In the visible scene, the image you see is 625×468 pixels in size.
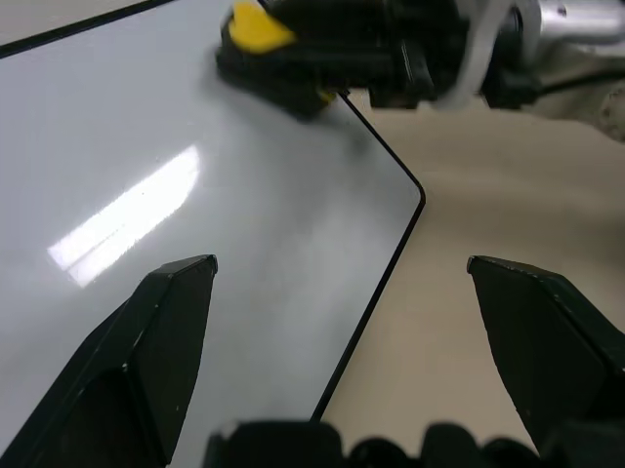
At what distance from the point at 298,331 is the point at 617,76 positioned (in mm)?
222

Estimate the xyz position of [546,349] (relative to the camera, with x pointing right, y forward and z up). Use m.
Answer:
(0.044, 0.071, -0.021)

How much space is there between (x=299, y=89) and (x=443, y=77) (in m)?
0.07

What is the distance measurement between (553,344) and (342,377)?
0.13 metres

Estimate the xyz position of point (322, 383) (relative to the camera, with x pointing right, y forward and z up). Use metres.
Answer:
(0.005, 0.192, -0.074)

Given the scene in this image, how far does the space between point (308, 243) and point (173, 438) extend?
0.14 m

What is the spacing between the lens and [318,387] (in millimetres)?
190

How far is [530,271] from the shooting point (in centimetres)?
8.1

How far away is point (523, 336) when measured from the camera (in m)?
0.08

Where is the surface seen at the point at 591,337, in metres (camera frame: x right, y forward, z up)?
(0.046, 0.063, -0.017)

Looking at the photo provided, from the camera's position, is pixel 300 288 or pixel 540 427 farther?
pixel 300 288

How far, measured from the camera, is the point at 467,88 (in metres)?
0.18

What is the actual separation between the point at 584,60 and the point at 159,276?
0.24 meters

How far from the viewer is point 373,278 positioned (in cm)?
23.2

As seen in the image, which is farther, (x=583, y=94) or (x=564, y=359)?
(x=583, y=94)

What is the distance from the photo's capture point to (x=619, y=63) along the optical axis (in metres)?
0.20

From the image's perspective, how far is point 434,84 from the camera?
0.610ft

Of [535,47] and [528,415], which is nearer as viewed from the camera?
[528,415]

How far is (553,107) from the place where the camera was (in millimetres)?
235

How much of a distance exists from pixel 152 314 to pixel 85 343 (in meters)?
0.01

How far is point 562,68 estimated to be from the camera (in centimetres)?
20.7
